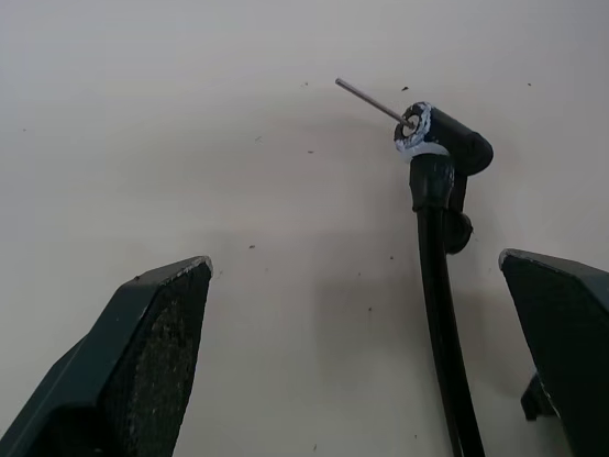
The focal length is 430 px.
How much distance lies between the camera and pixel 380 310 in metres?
0.120

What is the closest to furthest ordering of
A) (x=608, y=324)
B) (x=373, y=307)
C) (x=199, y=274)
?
1. (x=608, y=324)
2. (x=199, y=274)
3. (x=373, y=307)

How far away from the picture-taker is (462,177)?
13.1 centimetres

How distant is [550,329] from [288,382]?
0.198 ft

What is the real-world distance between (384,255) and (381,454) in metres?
0.052

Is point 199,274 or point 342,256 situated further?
point 342,256

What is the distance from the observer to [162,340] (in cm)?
7.3

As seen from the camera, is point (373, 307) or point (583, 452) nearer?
point (583, 452)

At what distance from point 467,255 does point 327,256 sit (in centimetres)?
4.1

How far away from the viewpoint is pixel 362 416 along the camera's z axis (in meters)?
0.106

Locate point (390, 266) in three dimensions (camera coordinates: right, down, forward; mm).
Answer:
(25, 11, 126)

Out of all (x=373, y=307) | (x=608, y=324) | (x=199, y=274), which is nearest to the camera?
(x=608, y=324)

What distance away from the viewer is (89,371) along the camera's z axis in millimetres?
59

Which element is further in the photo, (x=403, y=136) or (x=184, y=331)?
(x=403, y=136)

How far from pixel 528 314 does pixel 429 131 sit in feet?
0.196

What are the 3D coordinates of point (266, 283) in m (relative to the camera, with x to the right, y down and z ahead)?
(-0.011, 0.016, 0.123)

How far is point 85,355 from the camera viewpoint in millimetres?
61

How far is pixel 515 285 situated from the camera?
9.5 cm

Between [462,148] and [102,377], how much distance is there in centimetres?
10.9

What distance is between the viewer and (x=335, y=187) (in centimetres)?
13.8

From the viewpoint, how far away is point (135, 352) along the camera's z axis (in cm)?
6.4

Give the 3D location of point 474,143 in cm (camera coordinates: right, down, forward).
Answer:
(5.0, -2.5, 12.7)
